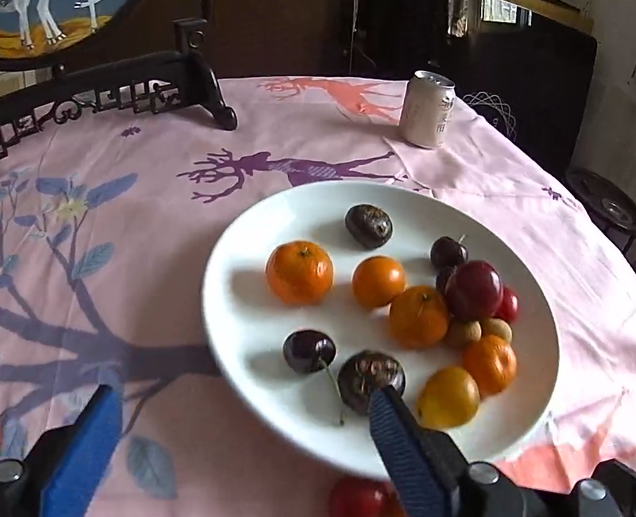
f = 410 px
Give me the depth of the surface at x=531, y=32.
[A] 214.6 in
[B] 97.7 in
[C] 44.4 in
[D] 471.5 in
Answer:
[C] 44.4 in
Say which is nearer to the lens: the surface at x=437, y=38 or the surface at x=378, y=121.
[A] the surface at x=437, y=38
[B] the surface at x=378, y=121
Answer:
[B] the surface at x=378, y=121
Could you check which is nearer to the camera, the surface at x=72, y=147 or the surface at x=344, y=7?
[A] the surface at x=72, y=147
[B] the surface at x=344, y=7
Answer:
[A] the surface at x=72, y=147
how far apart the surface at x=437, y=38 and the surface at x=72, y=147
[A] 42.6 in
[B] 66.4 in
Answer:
[A] 42.6 in
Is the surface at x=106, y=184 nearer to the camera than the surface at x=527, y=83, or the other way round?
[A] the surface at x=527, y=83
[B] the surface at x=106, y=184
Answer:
[B] the surface at x=106, y=184
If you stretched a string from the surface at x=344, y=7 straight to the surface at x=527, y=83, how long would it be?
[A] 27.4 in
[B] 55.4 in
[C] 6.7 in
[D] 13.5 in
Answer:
[A] 27.4 in
